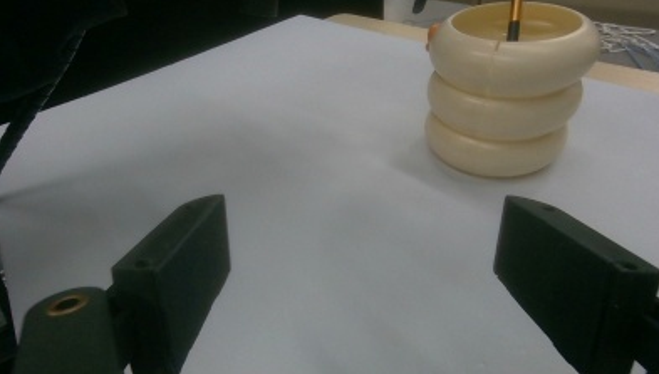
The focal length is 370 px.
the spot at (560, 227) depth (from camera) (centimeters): 8.0
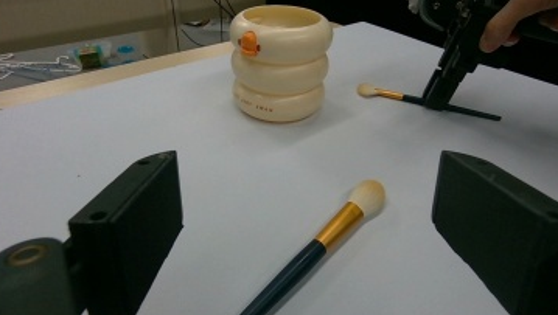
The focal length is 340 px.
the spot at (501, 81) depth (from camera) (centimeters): 46.3
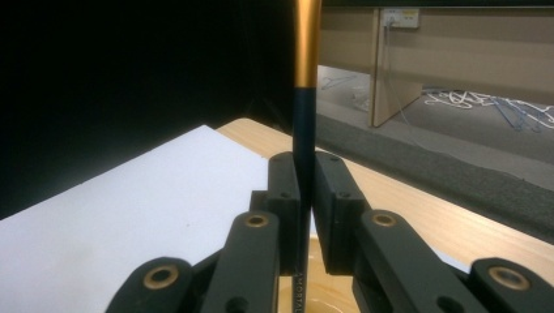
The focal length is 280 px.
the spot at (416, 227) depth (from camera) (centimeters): 34.2
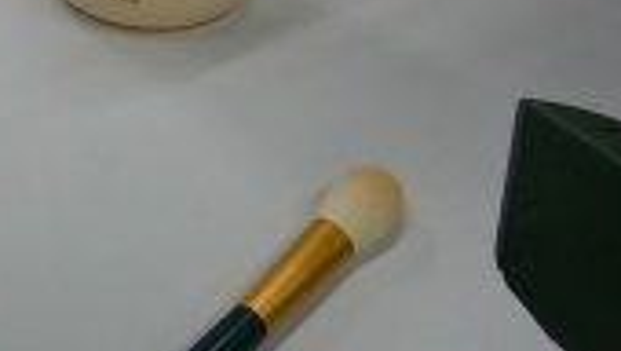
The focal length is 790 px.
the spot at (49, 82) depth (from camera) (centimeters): 30.6
